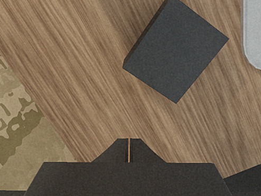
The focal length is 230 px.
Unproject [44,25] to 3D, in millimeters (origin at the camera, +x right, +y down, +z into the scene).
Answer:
(-150, -127, 397)

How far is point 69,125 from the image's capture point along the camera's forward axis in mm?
467

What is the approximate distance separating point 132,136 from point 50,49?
231 millimetres

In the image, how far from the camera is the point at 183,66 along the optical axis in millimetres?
353

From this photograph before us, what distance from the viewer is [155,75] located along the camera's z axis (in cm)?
35.9

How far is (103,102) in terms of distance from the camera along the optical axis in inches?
17.63

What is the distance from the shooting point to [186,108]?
0.450m

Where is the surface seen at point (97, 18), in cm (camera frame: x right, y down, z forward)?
(-5.7, -13.7, 39.2)

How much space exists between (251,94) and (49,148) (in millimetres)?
393

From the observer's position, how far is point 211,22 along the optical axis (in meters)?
0.391

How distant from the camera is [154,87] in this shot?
0.366 metres

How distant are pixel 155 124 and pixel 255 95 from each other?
0.199m

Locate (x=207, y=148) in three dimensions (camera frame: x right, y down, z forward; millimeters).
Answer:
(160, 104, 481)

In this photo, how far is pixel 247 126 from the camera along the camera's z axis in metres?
0.462

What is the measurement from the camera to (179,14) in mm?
326
